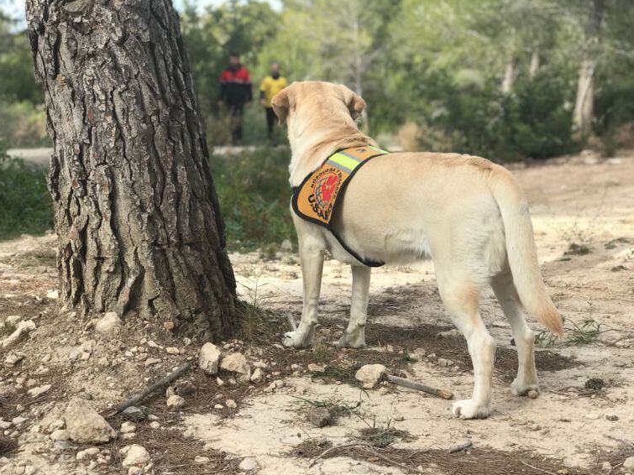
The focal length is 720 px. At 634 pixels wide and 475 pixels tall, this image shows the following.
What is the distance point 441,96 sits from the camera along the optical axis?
60.3 ft

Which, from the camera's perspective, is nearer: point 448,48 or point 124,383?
point 124,383

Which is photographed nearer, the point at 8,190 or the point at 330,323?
the point at 330,323

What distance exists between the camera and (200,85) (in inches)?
806

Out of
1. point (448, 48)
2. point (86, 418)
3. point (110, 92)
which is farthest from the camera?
point (448, 48)

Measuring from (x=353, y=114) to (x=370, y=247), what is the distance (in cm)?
132

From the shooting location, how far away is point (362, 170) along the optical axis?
430 centimetres

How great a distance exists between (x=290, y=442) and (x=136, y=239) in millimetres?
1538

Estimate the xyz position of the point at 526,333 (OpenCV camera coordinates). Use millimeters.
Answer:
(1185, 543, 4068)

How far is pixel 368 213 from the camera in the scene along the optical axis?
13.8 feet

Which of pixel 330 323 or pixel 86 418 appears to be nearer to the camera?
pixel 86 418

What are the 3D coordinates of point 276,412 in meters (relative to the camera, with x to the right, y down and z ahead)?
(-0.21, 0.90, 3.71)

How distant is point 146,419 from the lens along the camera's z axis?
3.59 meters

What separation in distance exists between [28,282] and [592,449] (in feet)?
13.8

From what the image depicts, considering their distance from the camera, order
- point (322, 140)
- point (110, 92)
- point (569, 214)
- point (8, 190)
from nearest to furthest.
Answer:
1. point (110, 92)
2. point (322, 140)
3. point (8, 190)
4. point (569, 214)

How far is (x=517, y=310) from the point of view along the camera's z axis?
13.5ft

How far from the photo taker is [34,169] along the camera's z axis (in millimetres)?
9848

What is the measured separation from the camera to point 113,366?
396cm

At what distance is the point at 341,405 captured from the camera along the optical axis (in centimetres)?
378

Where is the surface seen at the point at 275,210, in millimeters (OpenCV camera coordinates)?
(-524, -340, 9001)

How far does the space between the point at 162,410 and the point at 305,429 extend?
760 millimetres

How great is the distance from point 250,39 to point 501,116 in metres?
9.61

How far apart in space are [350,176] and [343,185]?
2.7 inches
